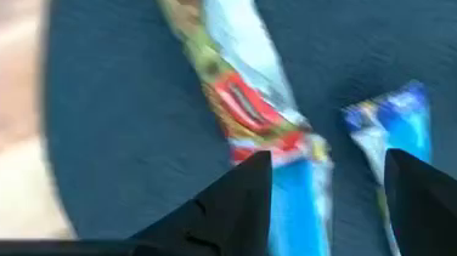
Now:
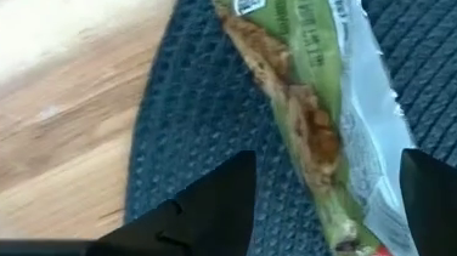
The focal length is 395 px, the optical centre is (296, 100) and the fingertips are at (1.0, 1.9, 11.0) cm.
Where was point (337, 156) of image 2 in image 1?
[201, 8]
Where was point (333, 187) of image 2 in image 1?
[199, 26]
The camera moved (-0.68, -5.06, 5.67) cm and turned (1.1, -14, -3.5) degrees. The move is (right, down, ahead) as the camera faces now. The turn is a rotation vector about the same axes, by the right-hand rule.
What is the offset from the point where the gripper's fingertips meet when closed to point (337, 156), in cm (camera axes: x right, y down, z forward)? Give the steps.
Match in image 1: (201, 8)
Lens distortion: small
Without the rotation = (201, 8) rotated by (-1.1, 14, 3.5) degrees = (305, 16)
Parallax in y = 16 - 156 = -140 px
Pixels from centre = 16 - 100 = -84 px
Depth = (focal length × move down - pixels from centre × move ahead) / parallax = (395 × (-5.06) - (-84) × 5.67) / (-140) = (-1998.7 - (-476.28)) / (-140) = -1522.42 / (-140) = 10.9 cm
Right of the camera = (x - centre x) × depth / focal length = (337 - 296) × 10.9 / 395 = 1.1 cm
Down from the camera = (y - centre y) × depth / focal length = (156 - 100) × 10.9 / 395 = 1.5 cm
From the fingertips = (right, down, depth) - fingertips = (1.1, 1.5, 10.9) - (1.0, 1.9, 11.0) = (0.1, -0.4, -0.1) cm
Would the fingertips close on that exact spot? yes
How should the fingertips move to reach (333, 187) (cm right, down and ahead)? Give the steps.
Match in image 1: (199, 26)
Lens distortion: small
Without the rotation = (199, 26) rotated by (-1.1, 14, 3.5) degrees = (302, 33)
Parallax in y = 33 - 187 = -154 px
Pixels from centre = 33 - 100 = -67 px
Depth = (focal length × move down - pixels from centre × move ahead) / parallax = (395 × (-5.06) - (-67) × 5.67) / (-154) = (-1998.7 - (-379.89)) / (-154) = -1618.81 / (-154) = 10.5 cm
Right of the camera = (x - centre x) × depth / focal length = (333 - 296) × 10.5 / 395 = 1.0 cm
Down from the camera = (y - centre y) × depth / focal length = (187 - 100) × 10.5 / 395 = 2.3 cm
From the fingertips = (right, down, depth) - fingertips = (1.0, 2.3, 10.5) - (1.0, 1.9, 11.0) = (0.0, 0.4, -0.5) cm
Would the fingertips close on that exact spot? yes
